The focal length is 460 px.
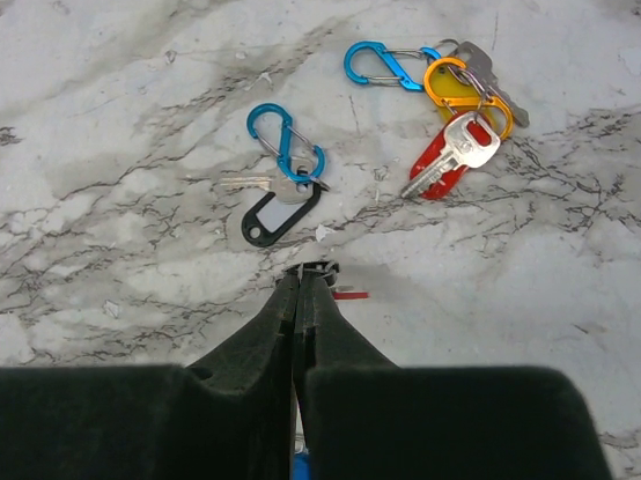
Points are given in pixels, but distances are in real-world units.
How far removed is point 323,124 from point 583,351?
6.69 inches

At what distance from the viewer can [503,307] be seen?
0.221 meters

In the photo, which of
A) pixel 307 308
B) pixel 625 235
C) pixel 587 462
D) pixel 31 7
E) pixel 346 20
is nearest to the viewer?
pixel 587 462

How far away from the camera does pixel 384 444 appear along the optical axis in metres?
0.031

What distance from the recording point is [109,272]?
25.1 centimetres

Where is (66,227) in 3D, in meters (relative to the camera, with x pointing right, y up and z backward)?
(-0.144, 0.007, -0.257)

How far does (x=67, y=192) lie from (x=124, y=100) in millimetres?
62

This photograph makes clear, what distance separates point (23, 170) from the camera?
263 millimetres

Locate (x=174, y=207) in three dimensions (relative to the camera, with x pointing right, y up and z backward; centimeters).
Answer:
(-8.0, 1.8, -24.9)

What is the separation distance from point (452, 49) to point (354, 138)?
0.226 ft

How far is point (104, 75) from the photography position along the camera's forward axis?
0.854 feet

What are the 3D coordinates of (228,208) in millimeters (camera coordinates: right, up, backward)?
(-49, 17, -244)

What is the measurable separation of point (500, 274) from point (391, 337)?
0.062 meters

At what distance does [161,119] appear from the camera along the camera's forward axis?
25.3 cm

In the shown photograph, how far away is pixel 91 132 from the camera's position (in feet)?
0.849

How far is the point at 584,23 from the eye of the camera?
225 mm

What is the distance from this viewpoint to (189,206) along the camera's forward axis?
247mm

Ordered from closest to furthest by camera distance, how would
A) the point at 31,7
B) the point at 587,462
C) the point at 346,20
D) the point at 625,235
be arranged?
the point at 587,462, the point at 625,235, the point at 346,20, the point at 31,7

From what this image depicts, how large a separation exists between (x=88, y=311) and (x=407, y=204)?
183 millimetres

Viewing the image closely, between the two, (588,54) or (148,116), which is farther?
(148,116)

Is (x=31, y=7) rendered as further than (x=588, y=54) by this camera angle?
Yes

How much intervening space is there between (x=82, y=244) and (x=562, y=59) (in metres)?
0.274

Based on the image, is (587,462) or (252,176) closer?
(587,462)
